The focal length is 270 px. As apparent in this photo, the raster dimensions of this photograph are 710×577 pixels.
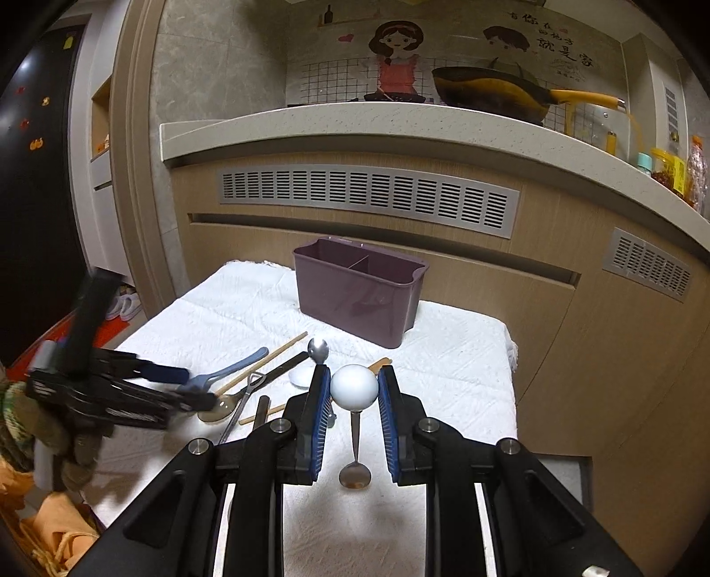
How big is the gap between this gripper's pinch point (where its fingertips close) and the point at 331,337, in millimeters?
263

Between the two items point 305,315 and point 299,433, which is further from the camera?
point 305,315

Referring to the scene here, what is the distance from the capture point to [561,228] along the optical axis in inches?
12.89

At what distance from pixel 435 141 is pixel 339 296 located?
0.27m

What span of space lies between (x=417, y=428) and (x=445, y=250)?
15.64 inches

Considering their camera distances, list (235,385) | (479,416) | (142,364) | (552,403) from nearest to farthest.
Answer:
(142,364) < (479,416) < (235,385) < (552,403)

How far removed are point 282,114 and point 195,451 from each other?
481 mm

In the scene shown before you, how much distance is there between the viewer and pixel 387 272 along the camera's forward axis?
1.308ft

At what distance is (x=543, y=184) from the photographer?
310mm

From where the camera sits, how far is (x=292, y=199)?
475 millimetres

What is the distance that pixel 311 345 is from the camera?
36.4 centimetres

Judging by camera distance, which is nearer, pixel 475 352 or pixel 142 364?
pixel 142 364

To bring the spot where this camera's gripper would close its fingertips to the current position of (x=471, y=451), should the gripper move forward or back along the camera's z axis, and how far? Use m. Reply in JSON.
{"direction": "back", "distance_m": 0.061}

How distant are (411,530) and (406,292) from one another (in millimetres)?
256

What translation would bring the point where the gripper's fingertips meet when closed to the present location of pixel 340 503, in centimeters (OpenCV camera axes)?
(-1.3, 14.1, 6.2)

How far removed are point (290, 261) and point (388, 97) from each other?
711 mm

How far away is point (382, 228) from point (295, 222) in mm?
175

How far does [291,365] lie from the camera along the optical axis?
1.101 feet

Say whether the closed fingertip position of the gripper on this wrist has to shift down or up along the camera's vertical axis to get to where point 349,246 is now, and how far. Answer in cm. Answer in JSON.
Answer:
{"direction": "up", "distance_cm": 12.1}

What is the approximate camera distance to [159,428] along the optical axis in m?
0.14

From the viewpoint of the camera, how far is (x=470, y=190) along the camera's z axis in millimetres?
362

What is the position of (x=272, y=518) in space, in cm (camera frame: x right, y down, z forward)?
(-1.9, 5.1, 4.7)

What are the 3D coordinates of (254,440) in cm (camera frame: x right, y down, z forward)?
(-3.0, 4.2, 7.1)

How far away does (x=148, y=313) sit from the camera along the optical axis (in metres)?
0.69

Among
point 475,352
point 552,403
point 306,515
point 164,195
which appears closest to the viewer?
point 306,515

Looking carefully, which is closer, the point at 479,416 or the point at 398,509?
the point at 398,509

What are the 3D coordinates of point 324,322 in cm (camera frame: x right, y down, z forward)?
(-4.5, 3.4, 41.7)
